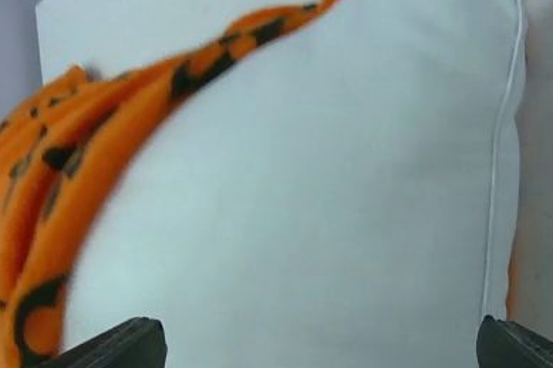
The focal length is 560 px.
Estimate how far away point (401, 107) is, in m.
0.239
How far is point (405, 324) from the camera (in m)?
0.239
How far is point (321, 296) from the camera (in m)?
0.241
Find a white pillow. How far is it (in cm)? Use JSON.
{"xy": [310, 225], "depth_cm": 24.2}
